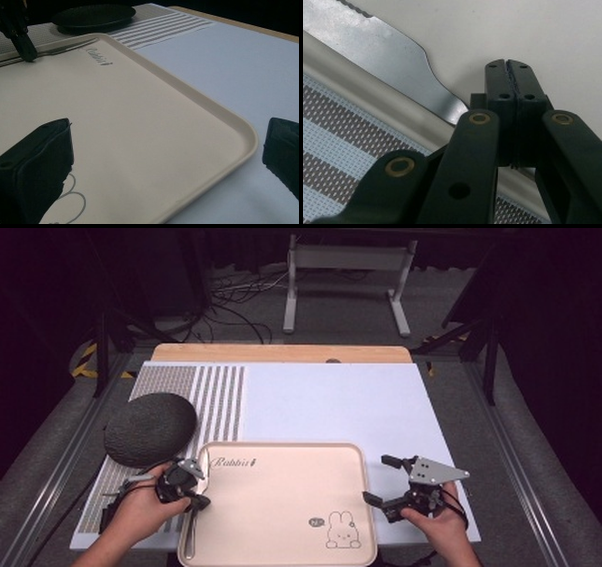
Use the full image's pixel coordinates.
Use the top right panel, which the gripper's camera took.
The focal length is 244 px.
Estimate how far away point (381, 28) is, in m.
0.103
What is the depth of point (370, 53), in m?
0.102
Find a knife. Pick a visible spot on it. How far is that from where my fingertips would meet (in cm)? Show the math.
Where the fingertips would meet: pixel (510, 95), depth ≈ 11.2 cm
Knife: pixel (371, 49), depth ≈ 10.2 cm
Ahead = object depth - fingertip depth = 10.2 - 11.2 = -1.0 cm
Right of the fingertips ≈ -5.9 cm
Down from the fingertips ≈ -1.9 cm
Total distance = √(ahead² + right² + down²) = √((-1.0)² + (-5.9)² + (-1.9)²) = 6.3 cm
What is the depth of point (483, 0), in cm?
11.2
